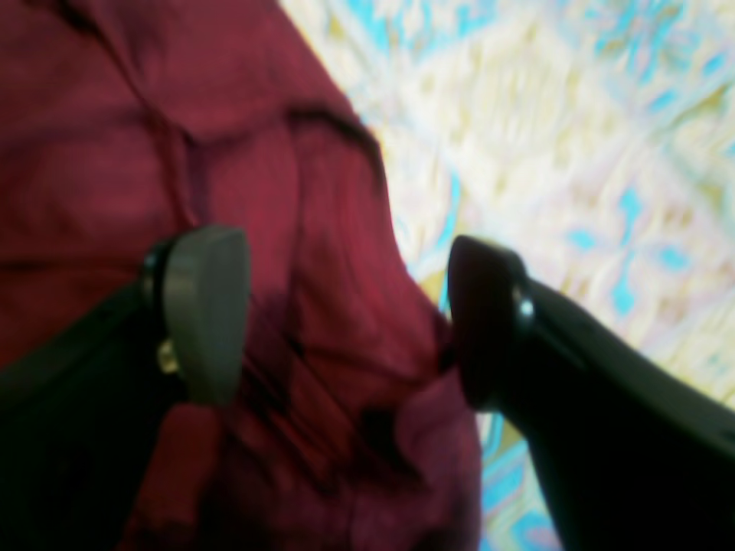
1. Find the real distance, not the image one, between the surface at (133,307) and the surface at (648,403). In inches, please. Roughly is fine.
About 3 in.
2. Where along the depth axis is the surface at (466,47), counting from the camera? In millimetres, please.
About 216 mm.
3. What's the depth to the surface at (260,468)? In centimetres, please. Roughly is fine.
About 16 cm.
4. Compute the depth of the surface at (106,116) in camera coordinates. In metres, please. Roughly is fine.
About 0.19 m.
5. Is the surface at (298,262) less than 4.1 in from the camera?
No.
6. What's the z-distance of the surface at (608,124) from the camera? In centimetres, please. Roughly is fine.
About 21 cm.
